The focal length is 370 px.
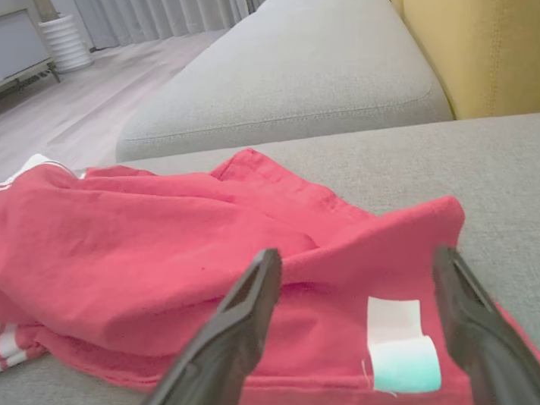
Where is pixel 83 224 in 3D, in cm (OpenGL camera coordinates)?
(-9.6, -1.2, -22.0)

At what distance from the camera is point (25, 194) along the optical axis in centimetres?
23.9

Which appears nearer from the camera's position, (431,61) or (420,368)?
(420,368)

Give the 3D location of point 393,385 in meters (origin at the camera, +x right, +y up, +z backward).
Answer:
(0.045, -0.068, -0.128)

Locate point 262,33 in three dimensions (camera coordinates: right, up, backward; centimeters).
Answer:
(-1.6, 41.8, -98.0)

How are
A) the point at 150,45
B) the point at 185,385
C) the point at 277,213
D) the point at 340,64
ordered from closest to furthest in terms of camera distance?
1. the point at 185,385
2. the point at 277,213
3. the point at 340,64
4. the point at 150,45

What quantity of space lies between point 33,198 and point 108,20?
4.264 meters

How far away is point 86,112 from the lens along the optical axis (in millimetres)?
2209

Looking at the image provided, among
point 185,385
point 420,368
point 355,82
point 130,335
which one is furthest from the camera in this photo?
point 355,82

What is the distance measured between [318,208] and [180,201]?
8.8 cm

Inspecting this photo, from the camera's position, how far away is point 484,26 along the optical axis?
43.7cm

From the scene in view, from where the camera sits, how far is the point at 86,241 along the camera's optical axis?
0.216m

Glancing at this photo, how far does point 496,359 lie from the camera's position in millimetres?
62

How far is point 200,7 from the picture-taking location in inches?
143.99

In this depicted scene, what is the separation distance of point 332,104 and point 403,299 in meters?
0.444

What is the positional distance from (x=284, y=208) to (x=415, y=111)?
14.65 inches

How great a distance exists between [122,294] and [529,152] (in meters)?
0.300

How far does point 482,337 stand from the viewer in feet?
0.220

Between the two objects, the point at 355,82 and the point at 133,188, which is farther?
the point at 355,82

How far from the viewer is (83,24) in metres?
3.978

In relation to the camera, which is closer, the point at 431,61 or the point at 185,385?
the point at 185,385

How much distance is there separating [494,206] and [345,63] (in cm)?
48.8

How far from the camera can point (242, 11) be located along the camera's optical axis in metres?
3.535
